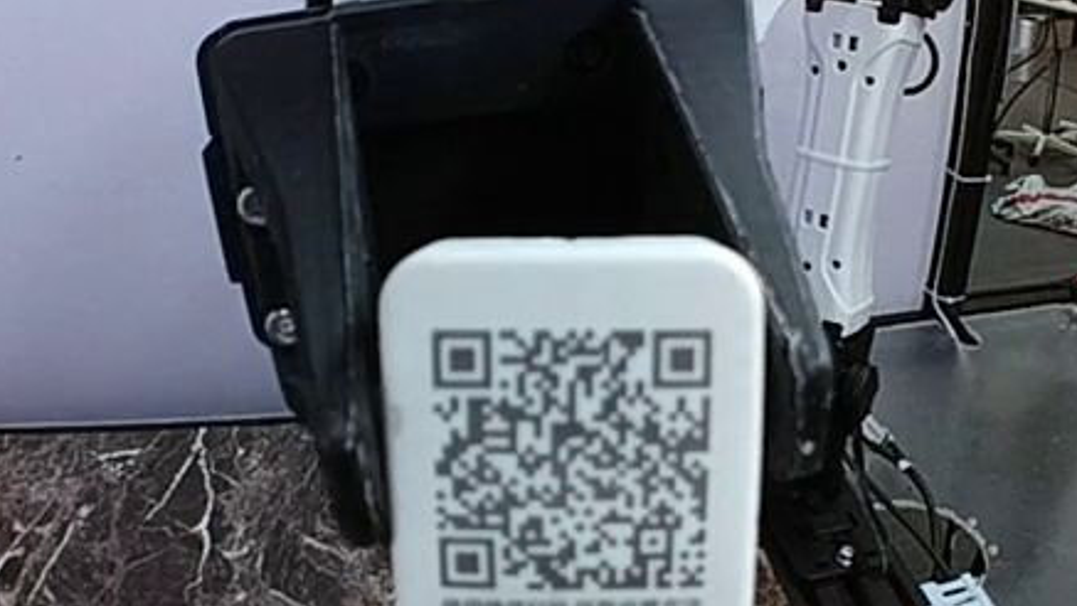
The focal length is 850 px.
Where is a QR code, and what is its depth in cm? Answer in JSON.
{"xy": [573, 452], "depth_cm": 7.6}
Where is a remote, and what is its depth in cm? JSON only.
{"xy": [573, 383], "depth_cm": 7.6}
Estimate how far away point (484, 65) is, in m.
0.136
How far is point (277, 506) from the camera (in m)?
0.572
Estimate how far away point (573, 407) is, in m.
0.076
